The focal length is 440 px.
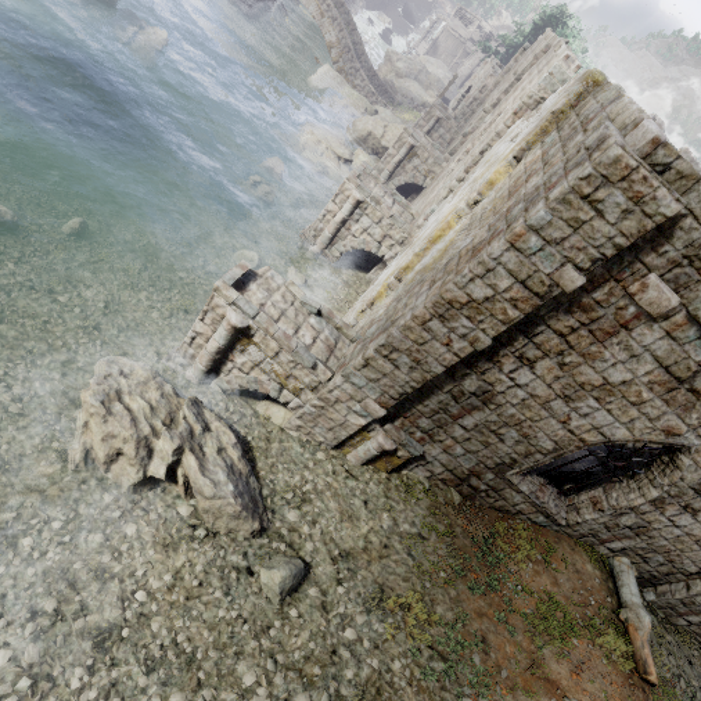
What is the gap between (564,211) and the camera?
6.79 metres

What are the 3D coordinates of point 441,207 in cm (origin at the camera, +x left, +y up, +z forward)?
(-315, 502, 1611)

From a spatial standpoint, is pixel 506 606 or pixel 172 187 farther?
pixel 172 187

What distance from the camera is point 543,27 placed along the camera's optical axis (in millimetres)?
49412

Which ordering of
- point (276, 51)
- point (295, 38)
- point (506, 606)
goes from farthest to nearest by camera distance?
point (295, 38), point (276, 51), point (506, 606)

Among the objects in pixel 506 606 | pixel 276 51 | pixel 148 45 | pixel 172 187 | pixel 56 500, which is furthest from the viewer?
pixel 276 51

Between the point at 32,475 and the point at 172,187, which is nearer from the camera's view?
the point at 32,475

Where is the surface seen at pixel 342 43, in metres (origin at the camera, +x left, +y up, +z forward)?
(0.72, 24.22, 36.28)

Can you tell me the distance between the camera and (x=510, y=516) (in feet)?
36.8

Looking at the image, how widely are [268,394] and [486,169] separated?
26.7 ft

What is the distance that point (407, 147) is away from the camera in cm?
2482

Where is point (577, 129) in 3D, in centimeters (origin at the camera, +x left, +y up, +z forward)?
(-432, 422, 899)

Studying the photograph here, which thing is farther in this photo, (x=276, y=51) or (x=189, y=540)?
(x=276, y=51)

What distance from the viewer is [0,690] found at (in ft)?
19.0

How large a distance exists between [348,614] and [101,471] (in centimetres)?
566

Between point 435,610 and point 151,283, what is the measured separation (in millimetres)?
11577

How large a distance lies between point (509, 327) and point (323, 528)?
571 cm

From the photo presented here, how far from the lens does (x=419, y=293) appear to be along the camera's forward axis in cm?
918

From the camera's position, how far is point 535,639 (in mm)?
8703

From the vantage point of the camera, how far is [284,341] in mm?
9932

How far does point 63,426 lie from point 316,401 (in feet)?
17.8

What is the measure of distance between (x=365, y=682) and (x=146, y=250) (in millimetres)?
13271

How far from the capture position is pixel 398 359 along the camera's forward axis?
9.10 meters
